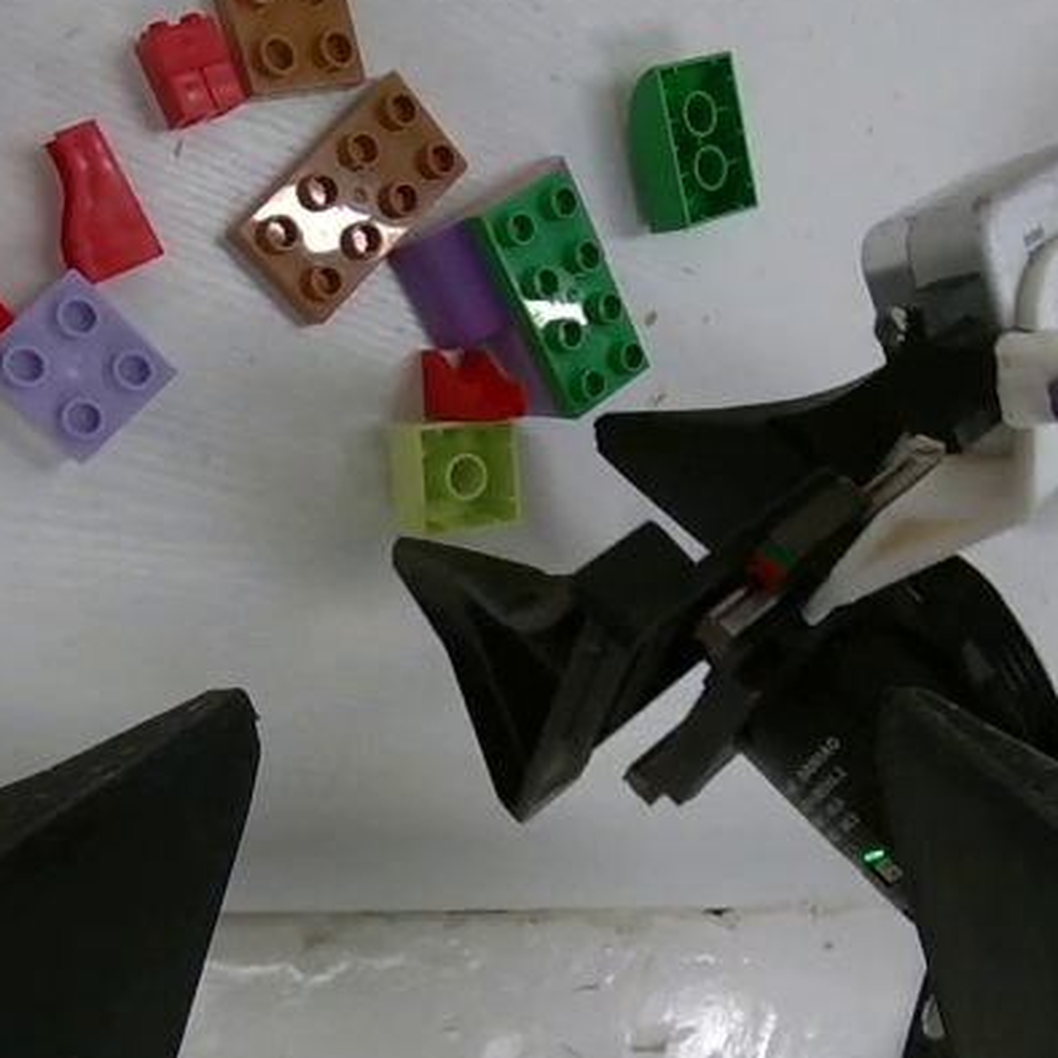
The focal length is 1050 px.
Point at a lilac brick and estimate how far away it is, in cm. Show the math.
Position in the image: (71, 361)
Endpoints: (27, 414), (124, 317)
Size in pixels = √((124 - 27)² + (414 - 317)²) = 137 px
True size ≈ 3.1 cm
Depth = focal length · true size / size in pixels = 1050 · 3.1 / 137 = 23.8 cm
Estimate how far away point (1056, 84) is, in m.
0.454
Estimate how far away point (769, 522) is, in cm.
19.4
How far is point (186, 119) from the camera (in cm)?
24.6
